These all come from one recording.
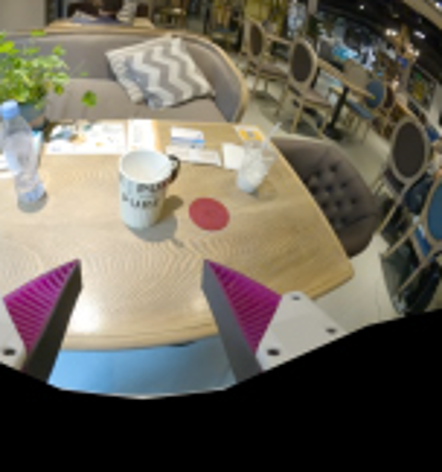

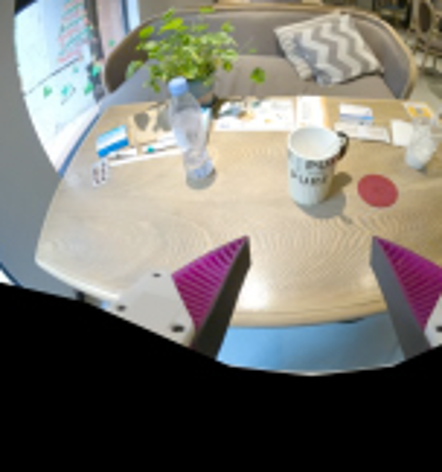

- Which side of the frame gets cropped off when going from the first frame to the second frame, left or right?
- Right.
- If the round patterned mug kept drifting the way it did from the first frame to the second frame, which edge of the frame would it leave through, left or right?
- Right.
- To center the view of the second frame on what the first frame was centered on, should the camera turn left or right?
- Right.
